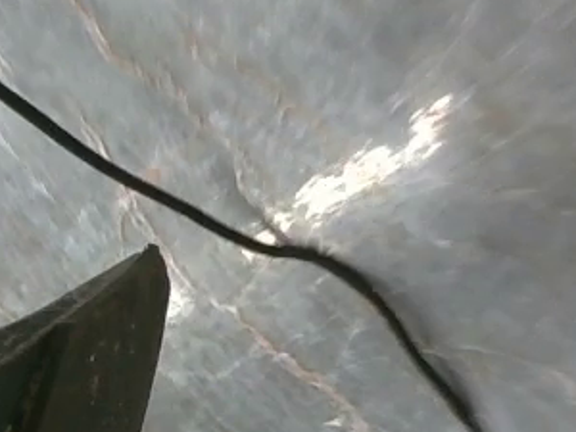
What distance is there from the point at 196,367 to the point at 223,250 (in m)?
0.048

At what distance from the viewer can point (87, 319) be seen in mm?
117

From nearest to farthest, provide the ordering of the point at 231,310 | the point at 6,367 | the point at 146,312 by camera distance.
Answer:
1. the point at 6,367
2. the point at 146,312
3. the point at 231,310

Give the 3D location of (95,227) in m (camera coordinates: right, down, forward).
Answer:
(-0.064, 0.004, 0.264)

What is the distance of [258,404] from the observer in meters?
0.269

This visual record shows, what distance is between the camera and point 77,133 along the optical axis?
0.828 ft

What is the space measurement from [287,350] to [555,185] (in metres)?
0.106

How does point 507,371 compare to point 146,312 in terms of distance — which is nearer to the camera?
point 146,312

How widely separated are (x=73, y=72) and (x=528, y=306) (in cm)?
15.9

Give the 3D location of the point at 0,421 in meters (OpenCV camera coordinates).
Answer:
(-0.033, 0.024, 0.092)

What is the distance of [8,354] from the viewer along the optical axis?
10.2 cm

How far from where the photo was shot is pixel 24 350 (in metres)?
0.102

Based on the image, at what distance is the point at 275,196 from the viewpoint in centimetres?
23.7

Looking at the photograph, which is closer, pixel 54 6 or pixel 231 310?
pixel 54 6

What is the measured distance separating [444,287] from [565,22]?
0.287 ft

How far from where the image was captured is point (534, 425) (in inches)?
9.34

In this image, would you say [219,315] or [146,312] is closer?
[146,312]

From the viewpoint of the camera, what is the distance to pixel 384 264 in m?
0.233

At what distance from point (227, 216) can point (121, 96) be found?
0.050m

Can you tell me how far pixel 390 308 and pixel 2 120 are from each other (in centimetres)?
14.2

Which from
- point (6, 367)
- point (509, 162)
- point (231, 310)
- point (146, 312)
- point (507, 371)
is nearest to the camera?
point (6, 367)

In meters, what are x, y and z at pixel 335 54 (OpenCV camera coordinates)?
(0.014, -0.046, 0.214)

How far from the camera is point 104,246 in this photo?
0.266 m
